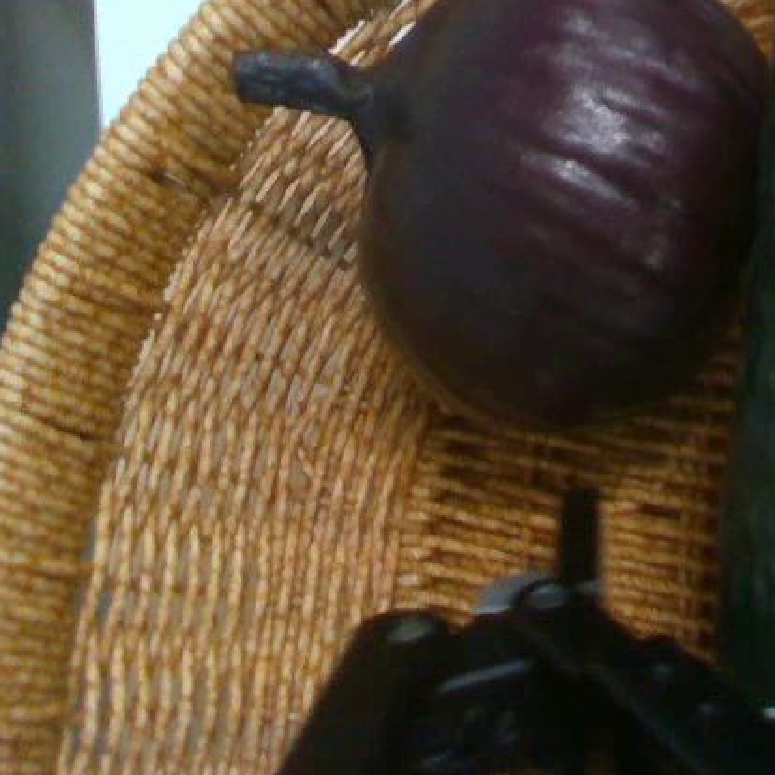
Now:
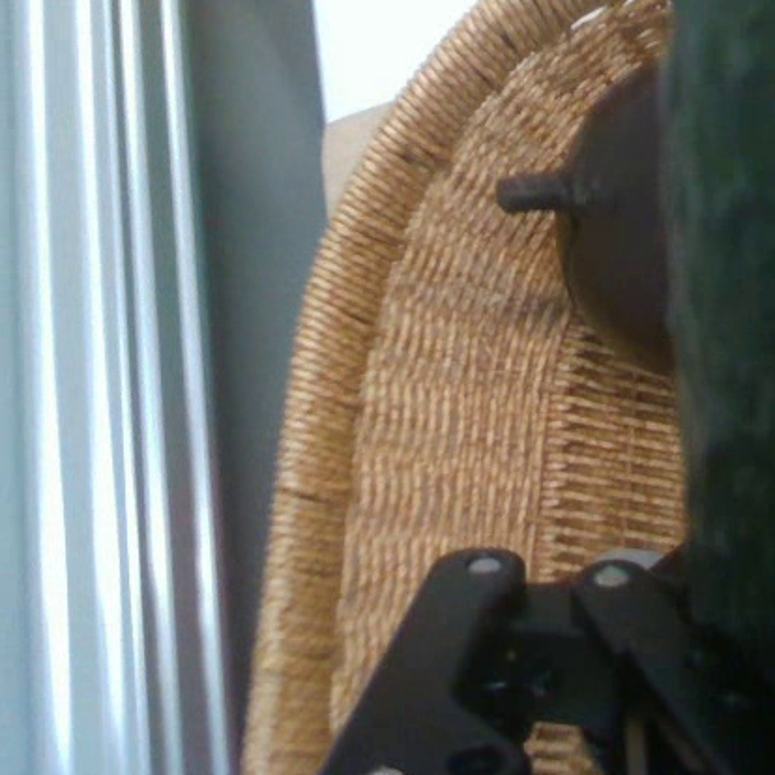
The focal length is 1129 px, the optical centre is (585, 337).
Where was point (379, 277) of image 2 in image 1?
[114, 366]
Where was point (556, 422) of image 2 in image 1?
[410, 576]
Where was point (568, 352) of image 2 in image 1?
[427, 470]
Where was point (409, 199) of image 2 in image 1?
[165, 243]
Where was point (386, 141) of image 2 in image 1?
[120, 150]
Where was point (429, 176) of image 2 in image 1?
[199, 208]
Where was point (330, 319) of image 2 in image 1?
[24, 436]
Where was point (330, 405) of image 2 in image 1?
[22, 578]
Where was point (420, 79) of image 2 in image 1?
[176, 53]
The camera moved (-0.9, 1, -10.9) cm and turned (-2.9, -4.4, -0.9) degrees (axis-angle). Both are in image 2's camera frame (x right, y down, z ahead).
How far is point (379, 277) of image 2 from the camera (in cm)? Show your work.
In image 1: (114, 366)
Lens distortion: small
Without the rotation = (114, 366) rotated by (2.9, 4.4, 0.9) degrees = (213, 302)
Disparity in x = 213 - 379 = -166 px
Pixels from centre = 213 - 585 = -372 px
Depth = (focal length * move right - pixels from centre * move ahead) / disparity = (1129 * (-0.9) - (-372) * (-10.9)) / (-166) = (-1016.1 - 4054.8) / (-166) = -5070.9 / (-166) = 30.5 cm
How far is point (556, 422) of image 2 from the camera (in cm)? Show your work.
In image 1: (410, 576)
Lens distortion: small
Without the rotation = (410, 576) rotated by (2.9, 4.4, 0.9) degrees = (496, 513)
Disparity in y = 513 - 422 = 91 px
Pixels from centre = 513 - 337 = 176 px
Depth = (focal length * move down - pixels from centre * move ahead) / disparity = (1129 * 1 - 176 * (-10.9)) / 91 = (1129 - (-1918.4)) / 91 = 3047.4 / 91 = 33.5 cm
